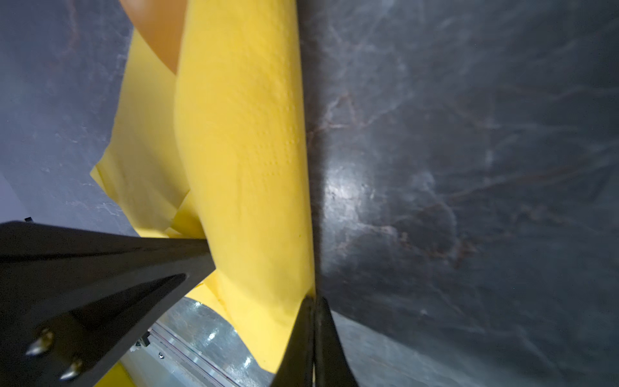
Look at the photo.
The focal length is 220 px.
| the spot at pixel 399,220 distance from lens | 2.7 inches. |
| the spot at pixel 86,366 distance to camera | 3.7 inches. |
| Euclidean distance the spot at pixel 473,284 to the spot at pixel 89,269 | 5.4 inches. |
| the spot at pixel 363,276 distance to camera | 3.3 inches. |
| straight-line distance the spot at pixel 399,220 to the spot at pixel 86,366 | 5.6 inches. |
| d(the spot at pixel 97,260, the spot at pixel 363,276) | 4.2 inches. |
